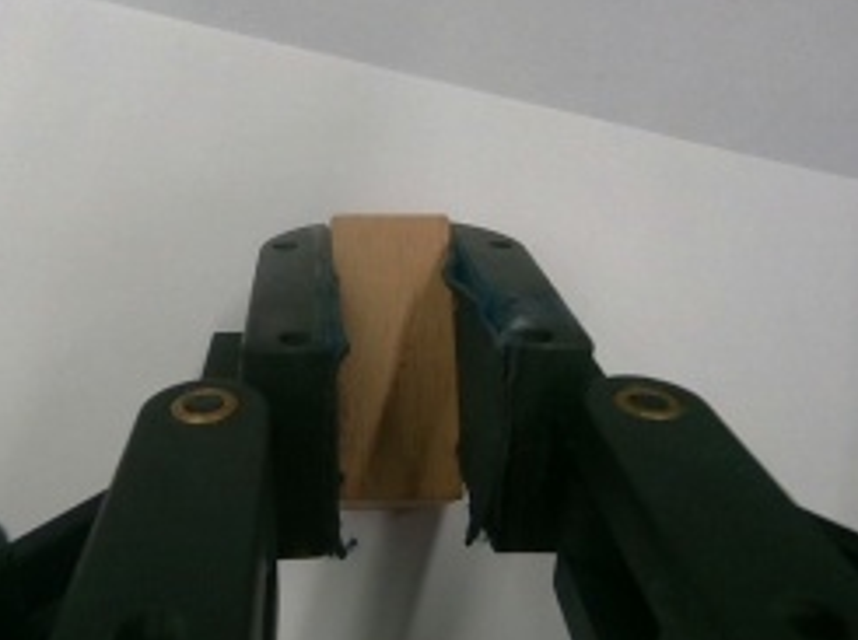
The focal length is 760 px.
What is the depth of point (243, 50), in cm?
12.9
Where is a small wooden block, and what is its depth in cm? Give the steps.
Position in the image: (397, 351)
Endpoints: (390, 213), (402, 506)
Size in pixels = sqrt((402 - 390)^2 + (506 - 213)^2) = 293 px
Actual size: about 3.9 cm
Depth = focal length * actual size / size in pixels = 760 * 3.9 / 293 = 10.1 cm
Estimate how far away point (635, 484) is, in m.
0.07
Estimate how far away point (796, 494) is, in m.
0.11
